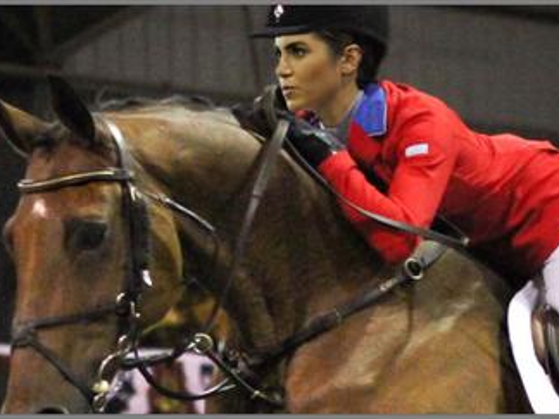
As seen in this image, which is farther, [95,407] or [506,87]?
[506,87]

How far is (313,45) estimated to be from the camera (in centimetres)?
774

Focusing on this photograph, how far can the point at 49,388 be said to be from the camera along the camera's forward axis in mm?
6921

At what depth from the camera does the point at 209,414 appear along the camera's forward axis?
25.9ft

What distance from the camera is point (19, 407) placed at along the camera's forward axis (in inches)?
271

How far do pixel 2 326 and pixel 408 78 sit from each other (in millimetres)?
5288

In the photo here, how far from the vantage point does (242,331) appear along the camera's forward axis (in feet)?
25.4

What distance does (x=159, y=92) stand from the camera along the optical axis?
82.0ft

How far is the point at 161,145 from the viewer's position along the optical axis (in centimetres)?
746

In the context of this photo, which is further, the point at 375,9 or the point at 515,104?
the point at 515,104

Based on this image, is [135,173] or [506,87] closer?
[135,173]

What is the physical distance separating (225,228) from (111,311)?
22.7 inches

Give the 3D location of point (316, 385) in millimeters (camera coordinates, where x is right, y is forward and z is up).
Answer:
(69, 7430, -329)

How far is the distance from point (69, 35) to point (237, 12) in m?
2.95

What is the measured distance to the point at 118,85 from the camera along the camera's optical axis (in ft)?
81.6

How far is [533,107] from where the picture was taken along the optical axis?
2947cm

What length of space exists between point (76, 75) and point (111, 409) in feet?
12.7

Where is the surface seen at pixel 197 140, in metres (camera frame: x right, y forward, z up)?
(-0.16, 7.53, 0.13)

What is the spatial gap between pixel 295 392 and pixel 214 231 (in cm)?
35

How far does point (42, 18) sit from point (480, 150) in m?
16.3

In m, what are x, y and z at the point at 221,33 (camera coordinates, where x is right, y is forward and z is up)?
(-0.39, 26.54, 1.18)
